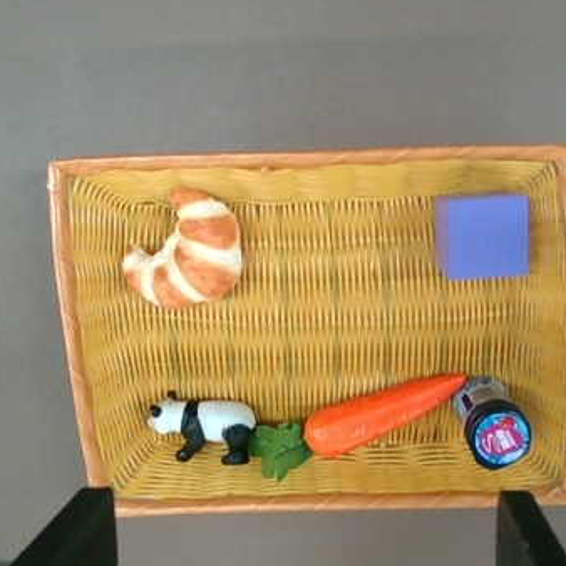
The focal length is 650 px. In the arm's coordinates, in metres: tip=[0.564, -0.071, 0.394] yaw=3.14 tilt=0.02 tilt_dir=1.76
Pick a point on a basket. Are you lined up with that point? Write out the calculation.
Basket: pixel (344, 310)
Spot straight below the gripper: (333, 305)
Gap right in the picture ≈ 0.009 m
Gap up in the picture ≈ -0.004 m
Picture right, in the arm's axes = (cos(yaw), sin(yaw)) = (cos(3.14), sin(3.14)) = (-1.000, 0.002)
Picture up, in the arm's axes = (-sin(yaw), cos(yaw)) = (-0.002, -1.000)
Move = gap right × picture right + gap up × picture up = 0.009 × (-1.000, 0.002) + (-0.004) × (-0.002, -1.000) = (-0.009, 0.004) m
New position = tip + move = (0.564, -0.071) + (-0.009, 0.004) = (0.555, -0.067) m
Length of the move = √((-0.009)² + 0.004²) = 0.010 m
Lined up (within 0.02 m)? 0.010 < 0.02, so yes
